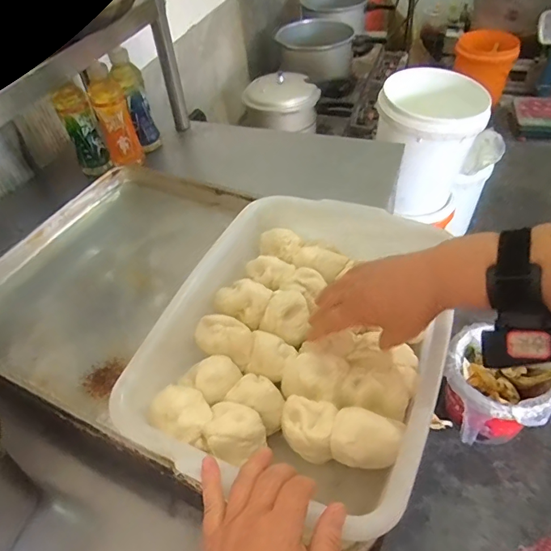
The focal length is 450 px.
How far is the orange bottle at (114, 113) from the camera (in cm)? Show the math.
Endpoints: (95, 61), (130, 164)
Actual size ≈ 23.1 cm
Size in the image = √((130 − 95)² + (164 − 61)²) = 109 px
Depth = focal length × actual size ÷ size in the image = 450 × 23.1 ÷ 109 = 95.4 cm
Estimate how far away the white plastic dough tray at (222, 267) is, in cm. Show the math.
Endpoints: (420, 223), (306, 530)
Actual size ≈ 34.6 cm
Size in the image = √((420 − 306)² + (530 − 223)²) = 327 px
Depth = focal length × actual size ÷ size in the image = 450 × 34.6 ÷ 327 = 47.6 cm
